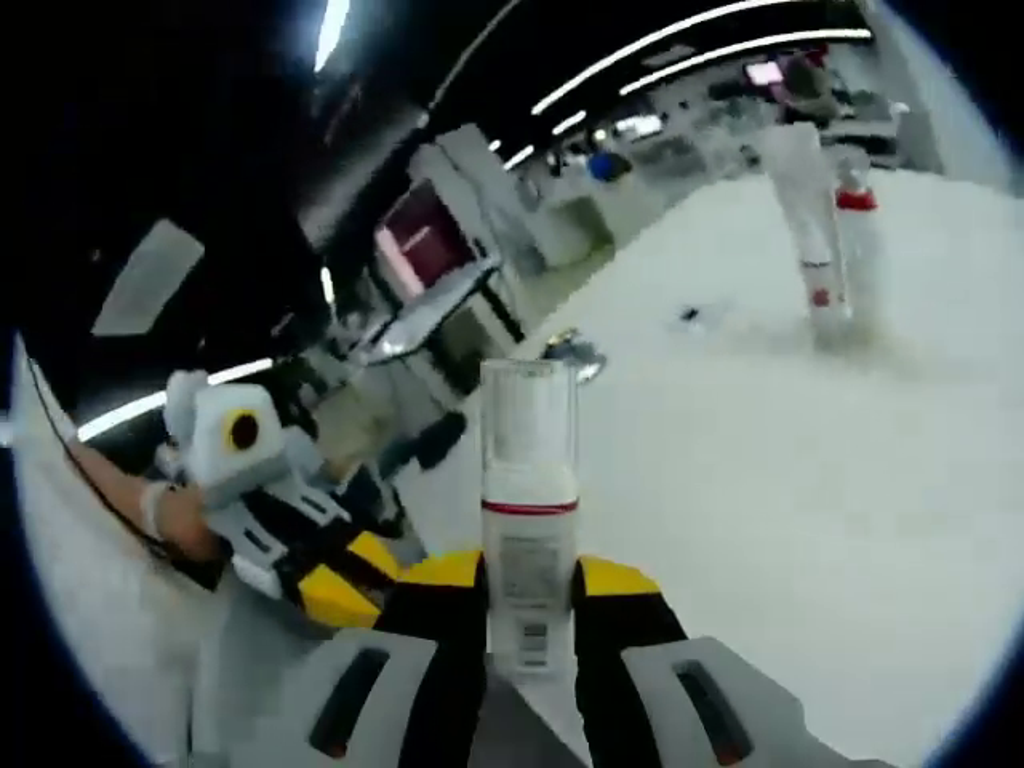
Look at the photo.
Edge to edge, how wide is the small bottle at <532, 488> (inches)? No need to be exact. 1 inch
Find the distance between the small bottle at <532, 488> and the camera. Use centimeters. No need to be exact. 9 centimeters
